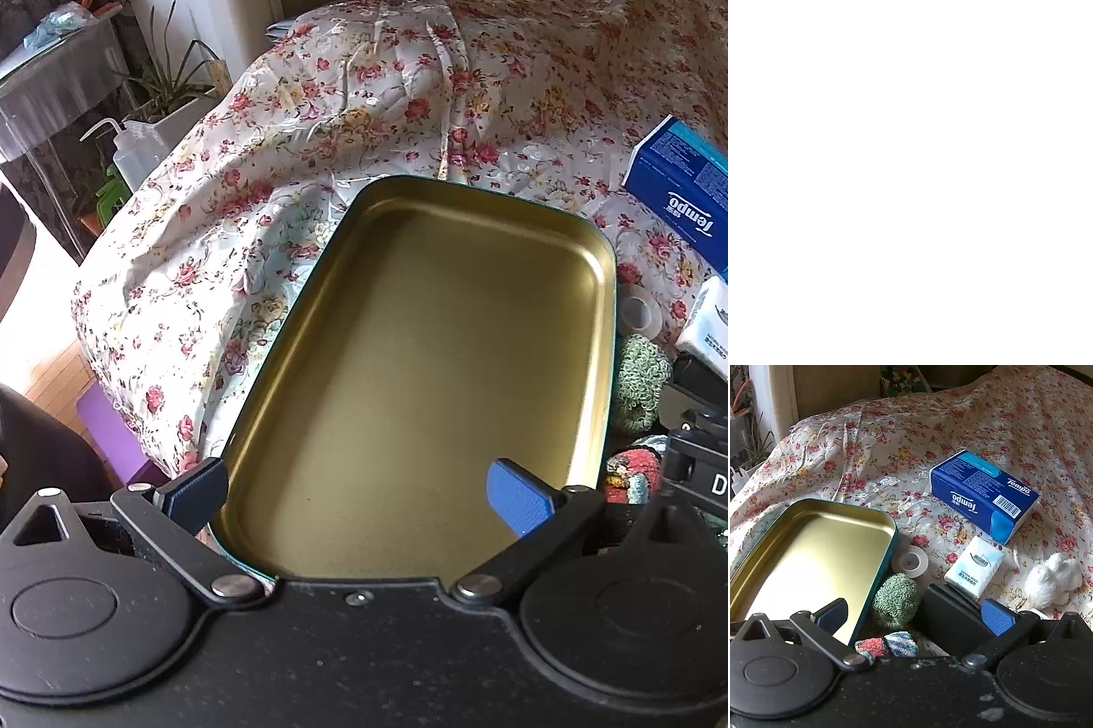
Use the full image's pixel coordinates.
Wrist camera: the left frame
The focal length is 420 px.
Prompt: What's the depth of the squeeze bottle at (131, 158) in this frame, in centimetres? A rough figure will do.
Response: ~49 cm

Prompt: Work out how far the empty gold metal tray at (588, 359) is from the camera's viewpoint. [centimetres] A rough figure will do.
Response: ~26 cm

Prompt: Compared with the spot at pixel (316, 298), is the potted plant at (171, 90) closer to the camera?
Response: No

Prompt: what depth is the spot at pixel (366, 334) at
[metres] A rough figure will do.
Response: ~0.28 m

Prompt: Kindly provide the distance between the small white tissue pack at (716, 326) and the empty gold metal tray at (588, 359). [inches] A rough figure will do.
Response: ~5 in

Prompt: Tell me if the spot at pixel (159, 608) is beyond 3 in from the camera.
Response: No

